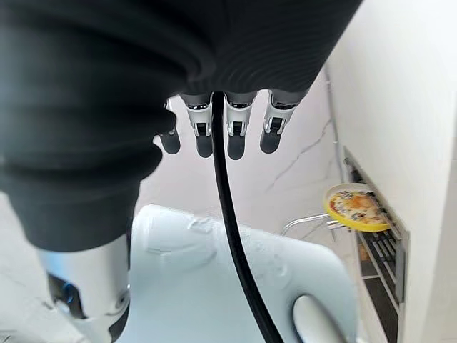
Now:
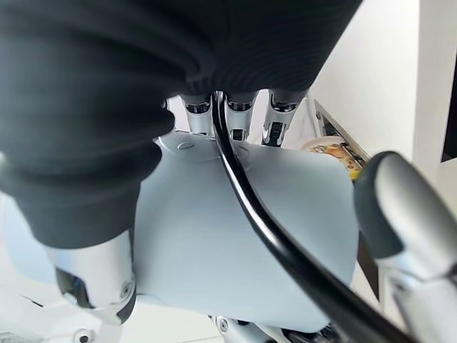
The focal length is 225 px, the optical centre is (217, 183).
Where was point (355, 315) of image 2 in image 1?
on the gripper
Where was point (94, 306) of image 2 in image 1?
on the gripper
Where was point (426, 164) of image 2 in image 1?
[439, 235]
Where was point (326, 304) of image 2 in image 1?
on the gripper
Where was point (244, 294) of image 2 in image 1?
out of view
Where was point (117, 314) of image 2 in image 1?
on the gripper
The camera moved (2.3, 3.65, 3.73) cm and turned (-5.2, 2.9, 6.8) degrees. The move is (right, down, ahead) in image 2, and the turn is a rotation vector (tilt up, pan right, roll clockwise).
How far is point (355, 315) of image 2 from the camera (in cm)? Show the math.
Same point in image 1: it moves with the camera, so can't triangulate
Depth ≈ 5.0 cm
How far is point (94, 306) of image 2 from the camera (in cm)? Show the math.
Same point in image 1: it moves with the camera, so can't triangulate
Depth ≈ 8.4 cm
